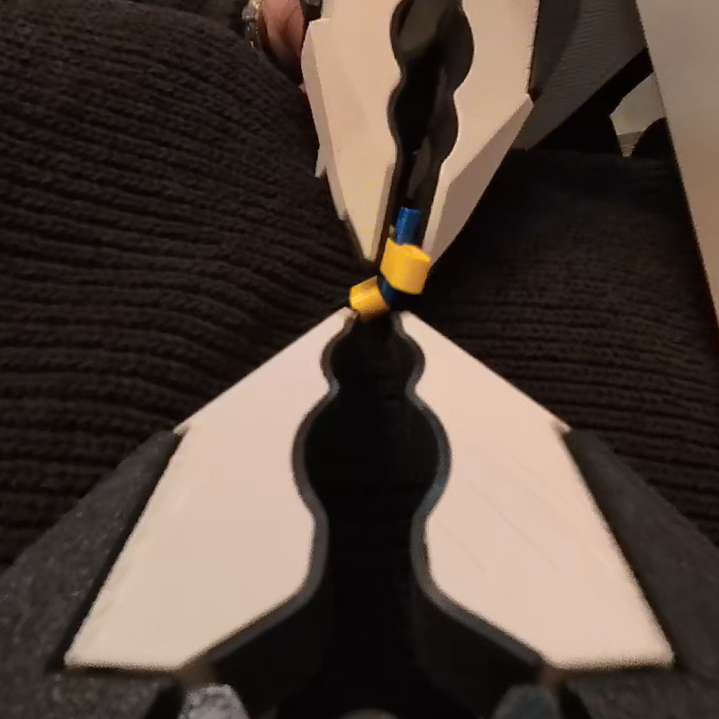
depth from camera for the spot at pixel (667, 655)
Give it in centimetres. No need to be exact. 6 cm.
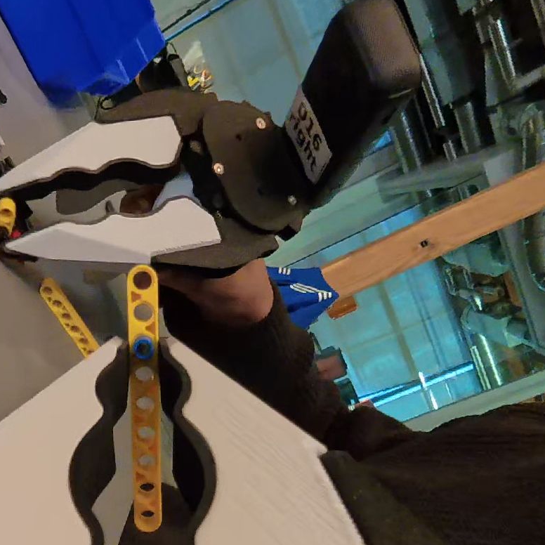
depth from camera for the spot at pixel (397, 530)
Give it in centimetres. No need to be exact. 8 cm.
